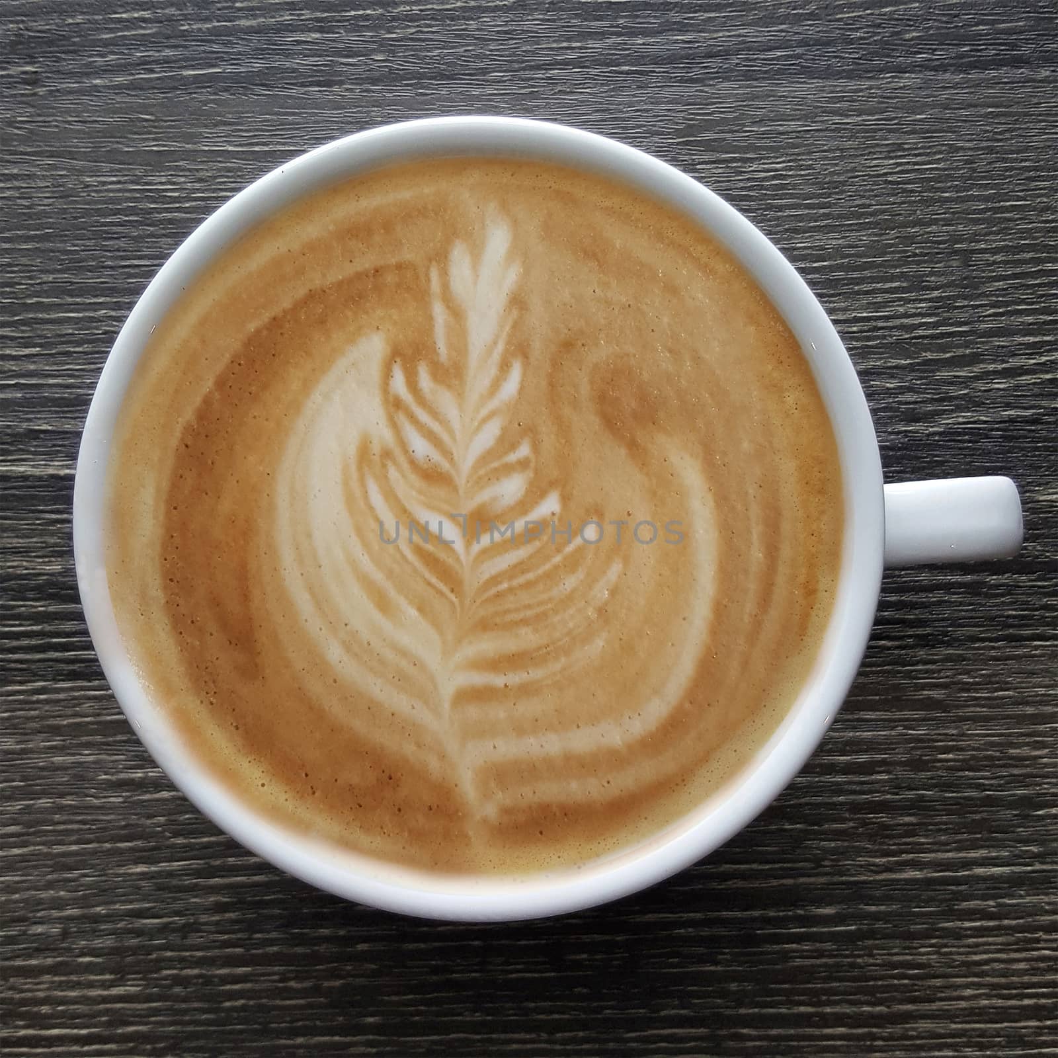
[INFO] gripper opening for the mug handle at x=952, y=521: 1 centimeter.
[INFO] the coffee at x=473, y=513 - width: 9 centimeters.
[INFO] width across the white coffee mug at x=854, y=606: 10 centimeters.
